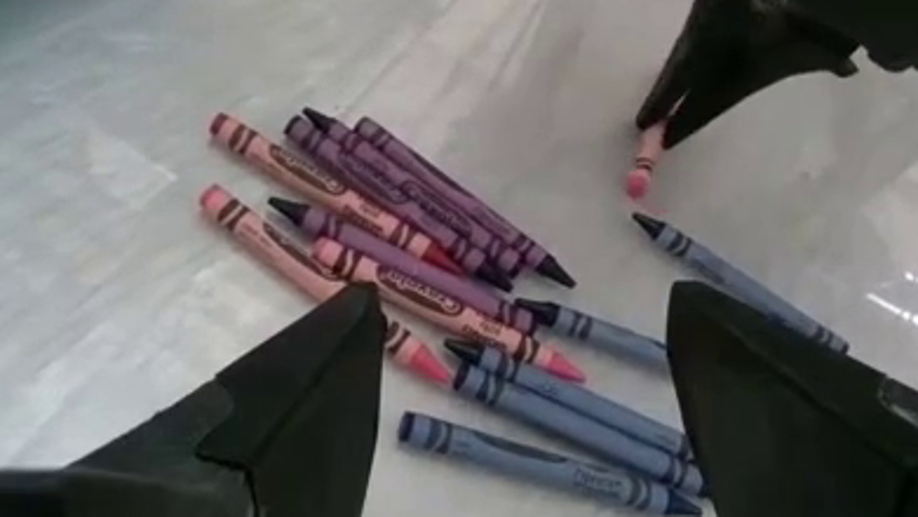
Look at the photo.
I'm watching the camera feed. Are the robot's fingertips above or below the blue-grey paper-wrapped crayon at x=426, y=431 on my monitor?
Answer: Above.
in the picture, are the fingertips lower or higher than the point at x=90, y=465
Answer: Higher.
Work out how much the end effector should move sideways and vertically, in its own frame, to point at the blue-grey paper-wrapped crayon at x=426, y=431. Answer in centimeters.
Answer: left by 1.8 and down by 7.4
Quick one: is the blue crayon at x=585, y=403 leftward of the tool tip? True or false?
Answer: False.
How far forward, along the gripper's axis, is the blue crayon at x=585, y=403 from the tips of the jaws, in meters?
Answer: 0.091
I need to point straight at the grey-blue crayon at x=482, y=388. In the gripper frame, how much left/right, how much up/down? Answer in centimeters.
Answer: left by 0.3 and down by 7.1
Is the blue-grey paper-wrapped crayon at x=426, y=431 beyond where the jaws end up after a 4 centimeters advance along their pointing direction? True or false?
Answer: True.
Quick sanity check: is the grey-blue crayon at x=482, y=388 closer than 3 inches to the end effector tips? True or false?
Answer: False.
